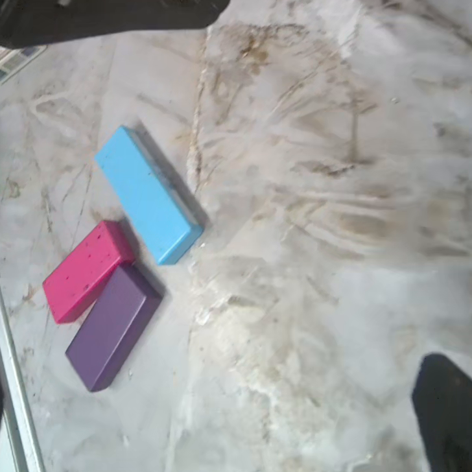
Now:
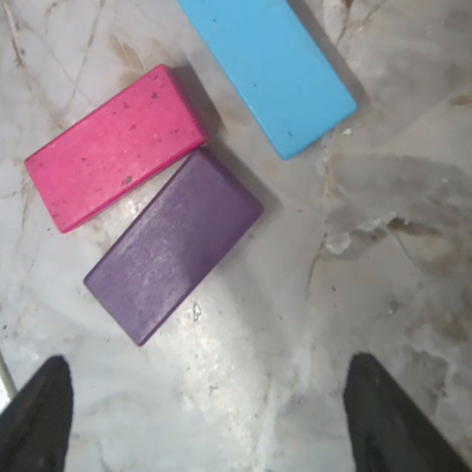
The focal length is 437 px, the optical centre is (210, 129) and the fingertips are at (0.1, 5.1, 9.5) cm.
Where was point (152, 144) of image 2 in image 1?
[98, 264]
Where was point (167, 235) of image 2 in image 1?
[106, 319]
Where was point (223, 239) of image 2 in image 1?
[133, 319]
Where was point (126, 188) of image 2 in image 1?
[86, 292]
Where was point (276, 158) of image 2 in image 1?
[161, 265]
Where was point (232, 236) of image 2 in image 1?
[141, 317]
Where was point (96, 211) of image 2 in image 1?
[73, 308]
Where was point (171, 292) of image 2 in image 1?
[108, 356]
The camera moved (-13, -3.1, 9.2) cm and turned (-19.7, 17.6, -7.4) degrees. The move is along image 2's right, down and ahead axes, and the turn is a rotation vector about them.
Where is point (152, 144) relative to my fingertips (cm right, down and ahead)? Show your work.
In image 1: (98, 264)
Lens distortion: small
Without the rotation = (98, 264) rotated by (19.7, -17.6, 7.4) degrees = (-64, 90)
Shift in x = -64 - 152 = -216 px
Pixels from centre = -64 - 210 = -274 px
Depth = (focal length · move right - pixels from centre · move ahead) / shift = (437 · (-13) - (-274) · 9.2) / (-216) = (-5681 - (-2520.8)) / (-216) = -3160.2 / (-216) = 14.6 cm
Right of the camera = (x - centre x) · depth / focal length = (152 - 210) · 14.6 / 437 = -1.9 cm
Down from the camera = (y - centre y) · depth / focal length = (144 - 129) · 14.6 / 437 = 0.5 cm
From the fingertips = (right, down, depth) - fingertips = (-1.9, 0.5, 14.6) - (0.1, 5.1, 9.5) = (-2.0, -4.6, 5.1) cm
Would closing now pinch that exact spot? no
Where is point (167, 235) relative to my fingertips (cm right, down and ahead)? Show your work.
In image 1: (106, 319)
Lens distortion: small
Without the rotation = (106, 319) rotated by (19.7, -17.6, 7.4) degrees = (-53, 147)
Shift in x = -53 - 167 = -220 px
Pixels from centre = -53 - 210 = -263 px
Depth = (focal length · move right - pixels from centre · move ahead) / shift = (437 · (-13) - (-263) · 9.2) / (-220) = (-5681 - (-2419.6)) / (-220) = -3261.4 / (-220) = 14.8 cm
Right of the camera ≈ -1.5 cm
Down from the camera ≈ 3.3 cm
From the fingertips = (right, down, depth) - fingertips = (-1.5, 3.3, 14.8) - (0.1, 5.1, 9.5) = (-1.6, -1.8, 5.3) cm
Would closing now pinch that exact spot? no
